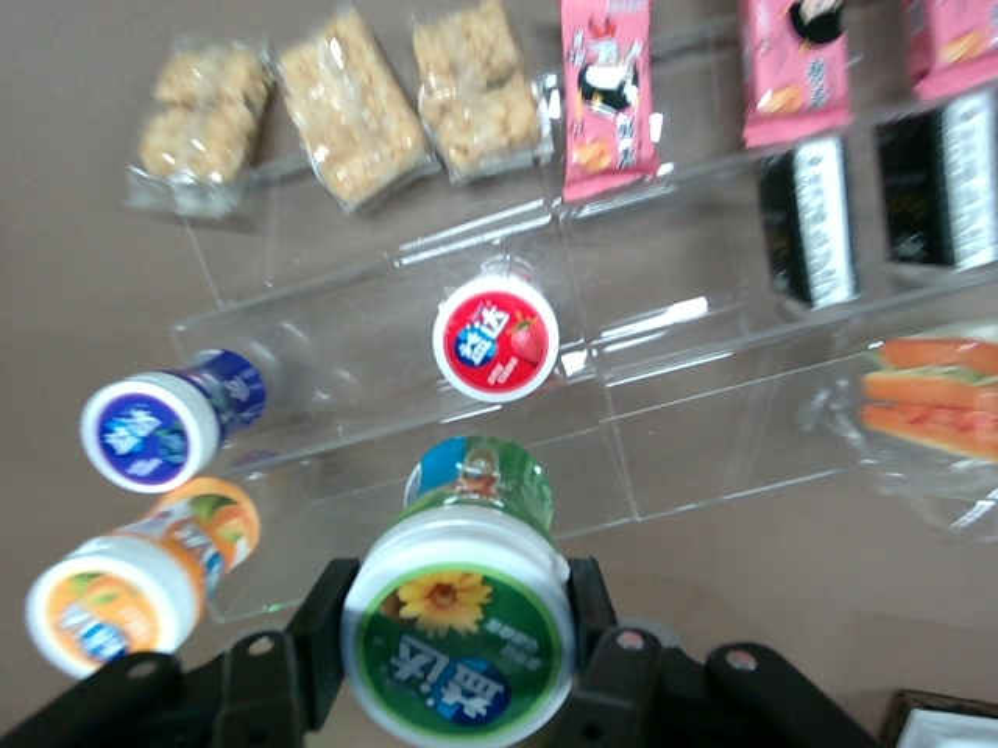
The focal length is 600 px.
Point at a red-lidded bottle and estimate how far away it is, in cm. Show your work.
Pixel: (495, 340)
Edge pixels: (495, 276), (495, 402)
Span in pixels = 402 - 276 = 126 px
Actual span: about 5.5 cm
Distance from the camera = focal length * actual span / span in pixels = 600 * 5.5 / 126 = 26.2 cm
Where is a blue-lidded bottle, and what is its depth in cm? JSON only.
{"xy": [153, 429], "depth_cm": 27.2}
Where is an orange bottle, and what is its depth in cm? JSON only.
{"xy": [113, 594], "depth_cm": 22.0}
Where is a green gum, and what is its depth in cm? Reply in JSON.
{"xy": [462, 631], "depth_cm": 12.7}
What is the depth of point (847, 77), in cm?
37.8
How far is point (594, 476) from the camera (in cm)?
44.9
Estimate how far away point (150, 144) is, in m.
0.370
